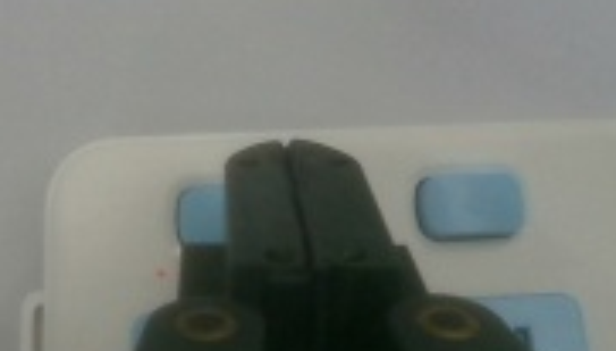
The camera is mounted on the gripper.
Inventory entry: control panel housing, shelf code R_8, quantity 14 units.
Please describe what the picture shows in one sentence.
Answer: A black gripper with its jaws nearly closed is positioned over a white object with rounded corners and blue buttons, which rests against a plain grey background.
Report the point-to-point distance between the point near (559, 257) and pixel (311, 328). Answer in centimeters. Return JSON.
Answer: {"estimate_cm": 6.9}
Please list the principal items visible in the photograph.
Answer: Black gripper, white panel, blue buttons, grey surface
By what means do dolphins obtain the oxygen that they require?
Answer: Dolphins breathe air at the surface through a blowhole.
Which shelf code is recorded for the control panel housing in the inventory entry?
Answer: R_8
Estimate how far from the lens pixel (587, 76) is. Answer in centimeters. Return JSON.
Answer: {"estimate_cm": 17.9}
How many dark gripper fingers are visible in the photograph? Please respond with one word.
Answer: Two
